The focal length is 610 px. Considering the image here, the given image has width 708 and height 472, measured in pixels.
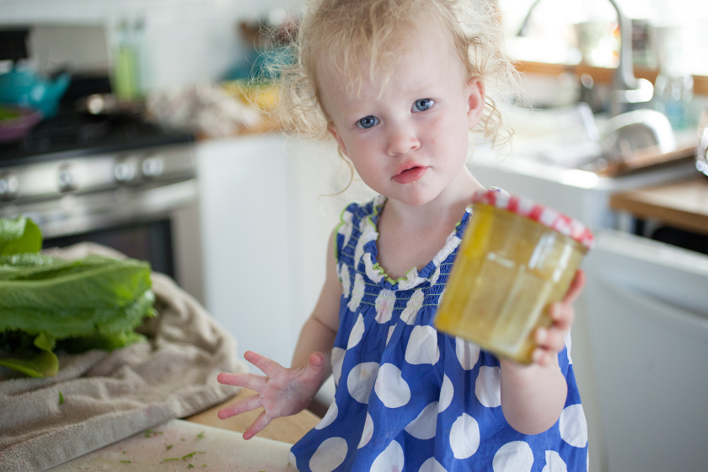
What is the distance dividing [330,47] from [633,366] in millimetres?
961

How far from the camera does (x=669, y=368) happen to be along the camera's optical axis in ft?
3.90

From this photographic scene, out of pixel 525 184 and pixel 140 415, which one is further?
pixel 525 184

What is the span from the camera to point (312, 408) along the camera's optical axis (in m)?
1.76

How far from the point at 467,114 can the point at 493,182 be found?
973 mm

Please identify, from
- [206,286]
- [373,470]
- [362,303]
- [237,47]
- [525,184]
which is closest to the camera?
[373,470]

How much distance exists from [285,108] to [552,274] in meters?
0.58

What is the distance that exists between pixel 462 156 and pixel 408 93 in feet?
0.33

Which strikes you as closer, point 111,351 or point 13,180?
point 111,351

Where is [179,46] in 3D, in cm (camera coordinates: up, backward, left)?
(85, -277, 79)

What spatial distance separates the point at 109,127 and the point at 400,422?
1.95 meters

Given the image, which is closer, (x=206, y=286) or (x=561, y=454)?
(x=561, y=454)

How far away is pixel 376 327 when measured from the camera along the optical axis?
76 centimetres

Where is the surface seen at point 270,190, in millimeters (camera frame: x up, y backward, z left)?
(181, -2410, 330)

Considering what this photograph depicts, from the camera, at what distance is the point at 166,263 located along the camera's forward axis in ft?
7.41

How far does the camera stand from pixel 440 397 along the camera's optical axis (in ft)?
2.18

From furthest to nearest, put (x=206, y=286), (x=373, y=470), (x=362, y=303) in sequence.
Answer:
(x=206, y=286) → (x=362, y=303) → (x=373, y=470)

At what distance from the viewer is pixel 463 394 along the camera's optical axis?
0.66m

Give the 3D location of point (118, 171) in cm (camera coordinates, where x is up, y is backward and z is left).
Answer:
(22, -205, 79)

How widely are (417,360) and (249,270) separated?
181 centimetres

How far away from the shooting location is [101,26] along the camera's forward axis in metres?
2.49

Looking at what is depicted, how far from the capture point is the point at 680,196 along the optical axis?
134 centimetres

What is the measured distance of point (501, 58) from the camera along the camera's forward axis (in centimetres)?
82
